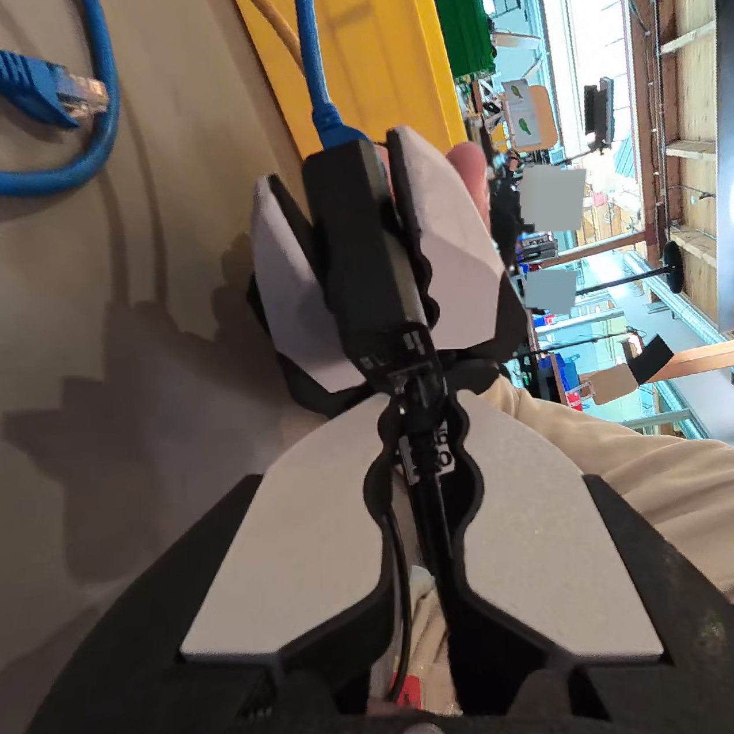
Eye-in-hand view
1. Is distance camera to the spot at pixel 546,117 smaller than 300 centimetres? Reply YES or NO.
YES
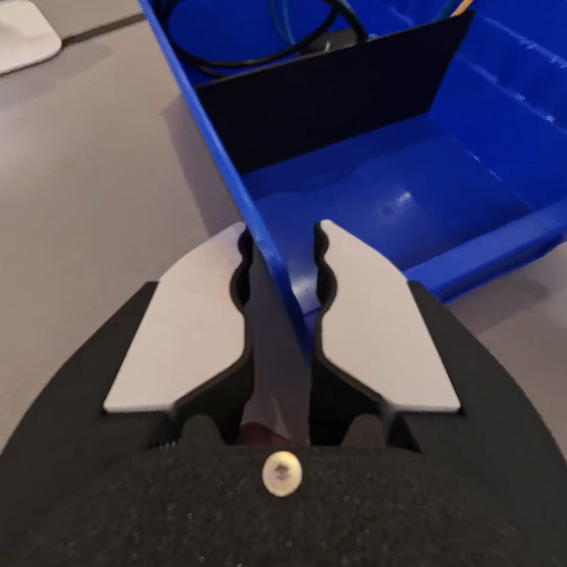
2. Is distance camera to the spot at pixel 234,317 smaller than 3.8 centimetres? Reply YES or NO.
NO
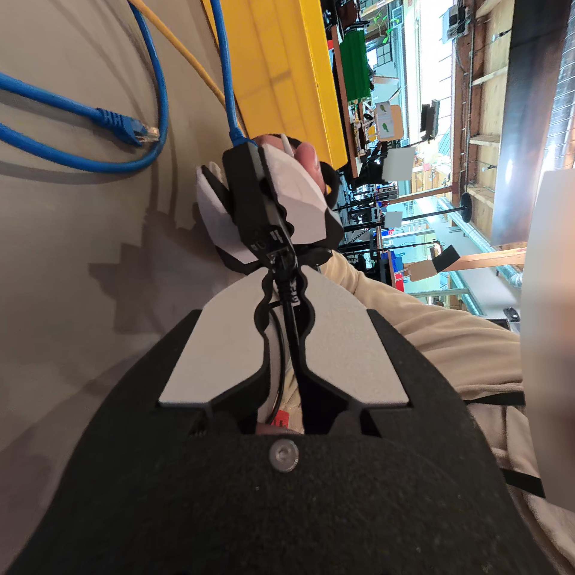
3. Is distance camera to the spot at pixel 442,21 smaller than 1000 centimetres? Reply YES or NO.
YES
